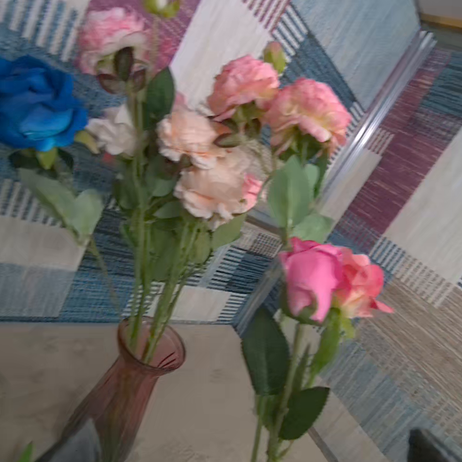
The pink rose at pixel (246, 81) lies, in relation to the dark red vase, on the right side of it in the image.
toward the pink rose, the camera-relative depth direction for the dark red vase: closer
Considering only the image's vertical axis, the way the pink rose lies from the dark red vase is up.
